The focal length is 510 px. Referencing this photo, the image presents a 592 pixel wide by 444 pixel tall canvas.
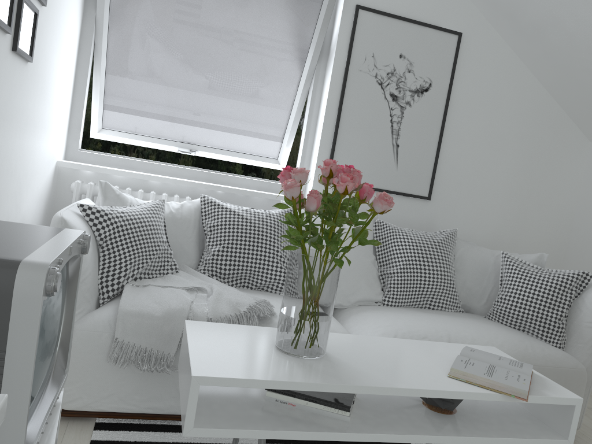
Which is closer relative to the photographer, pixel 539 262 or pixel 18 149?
pixel 18 149

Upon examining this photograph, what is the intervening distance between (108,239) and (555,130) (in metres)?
2.99

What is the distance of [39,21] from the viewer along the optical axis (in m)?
1.99

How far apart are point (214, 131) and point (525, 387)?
2.49 meters

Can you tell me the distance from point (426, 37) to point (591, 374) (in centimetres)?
211

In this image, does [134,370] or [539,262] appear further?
[539,262]

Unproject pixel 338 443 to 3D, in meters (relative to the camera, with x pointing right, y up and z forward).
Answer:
(0.17, -0.90, 2.10)

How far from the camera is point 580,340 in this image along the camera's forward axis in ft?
8.34

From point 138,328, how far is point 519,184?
8.91ft

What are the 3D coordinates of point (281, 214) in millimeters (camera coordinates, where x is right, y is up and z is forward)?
(-75, 38, 2702)

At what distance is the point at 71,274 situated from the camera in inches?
44.8

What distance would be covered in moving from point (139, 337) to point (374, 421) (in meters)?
0.91

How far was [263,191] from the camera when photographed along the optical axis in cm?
320

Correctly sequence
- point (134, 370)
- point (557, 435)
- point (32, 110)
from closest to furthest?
point (557, 435) < point (134, 370) < point (32, 110)

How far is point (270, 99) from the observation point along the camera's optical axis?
3310 mm

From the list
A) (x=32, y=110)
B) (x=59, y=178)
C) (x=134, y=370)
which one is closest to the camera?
(x=134, y=370)

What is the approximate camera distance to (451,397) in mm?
1471

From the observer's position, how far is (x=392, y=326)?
7.71 ft

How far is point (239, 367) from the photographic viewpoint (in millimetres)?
1375

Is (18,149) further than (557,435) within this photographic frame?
Yes

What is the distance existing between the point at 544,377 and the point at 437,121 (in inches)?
75.8

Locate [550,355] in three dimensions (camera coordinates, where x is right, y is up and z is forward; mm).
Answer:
(1220, -638, 2456)

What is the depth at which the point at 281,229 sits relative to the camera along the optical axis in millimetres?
2644
